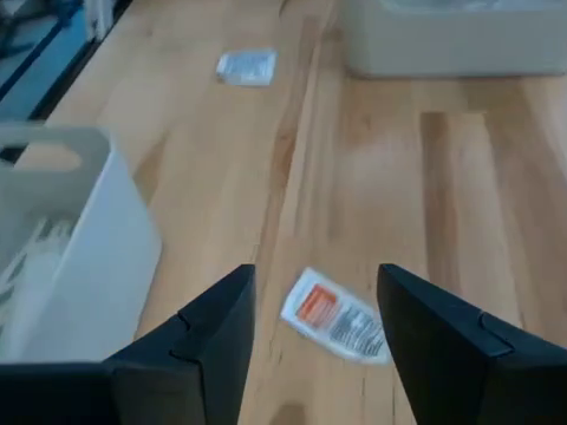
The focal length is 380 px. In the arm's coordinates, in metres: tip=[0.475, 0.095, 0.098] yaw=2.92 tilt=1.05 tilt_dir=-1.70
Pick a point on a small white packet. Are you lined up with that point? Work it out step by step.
Small white packet: at (332, 318)
Spot straight below the gripper: (339, 377)
Offset right in the picture ≈ -0.001 m
Offset up in the picture ≈ 0.029 m
Picture right, in the arm's axes = (cos(yaw), sin(yaw)) = (cos(2.92), sin(2.92)) = (-0.976, 0.220)
Picture up, in the arm's axes = (-sin(yaw), cos(yaw)) = (-0.220, -0.976)
Move = offset right × picture right + offset up × picture up = -0.001 × (-0.976, 0.220) + 0.029 × (-0.220, -0.976) = (-0.005, -0.029) m
Goal = tip + move = (0.475, 0.095) + (-0.005, -0.029) = (0.470, 0.066) m
Distance to move = √((-0.005)² + (-0.029)²) = 0.029 m
Lined up (within 0.02 m)? 0.029 ≥ 0.02, so no
